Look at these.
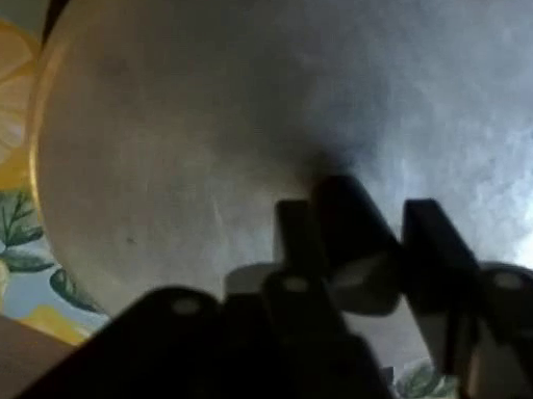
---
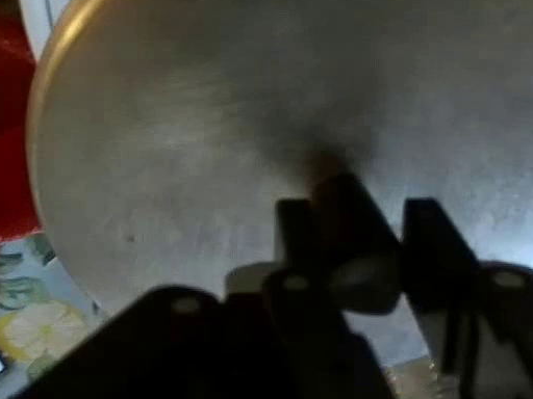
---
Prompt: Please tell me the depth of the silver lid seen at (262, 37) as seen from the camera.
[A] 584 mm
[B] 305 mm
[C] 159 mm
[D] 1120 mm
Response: C

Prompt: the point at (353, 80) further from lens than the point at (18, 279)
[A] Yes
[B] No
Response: B

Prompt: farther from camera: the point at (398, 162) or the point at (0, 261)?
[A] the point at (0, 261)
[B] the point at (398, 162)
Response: A

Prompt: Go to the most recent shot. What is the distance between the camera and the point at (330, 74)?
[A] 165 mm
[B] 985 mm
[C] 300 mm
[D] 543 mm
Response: A

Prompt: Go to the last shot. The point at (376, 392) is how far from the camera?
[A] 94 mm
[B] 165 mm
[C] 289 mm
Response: A

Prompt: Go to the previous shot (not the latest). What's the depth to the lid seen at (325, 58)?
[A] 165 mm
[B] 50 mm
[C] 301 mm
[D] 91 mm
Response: A

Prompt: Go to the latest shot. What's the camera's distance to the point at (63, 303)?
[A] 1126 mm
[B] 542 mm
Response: B

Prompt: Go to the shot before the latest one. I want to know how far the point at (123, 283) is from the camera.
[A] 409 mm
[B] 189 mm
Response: B

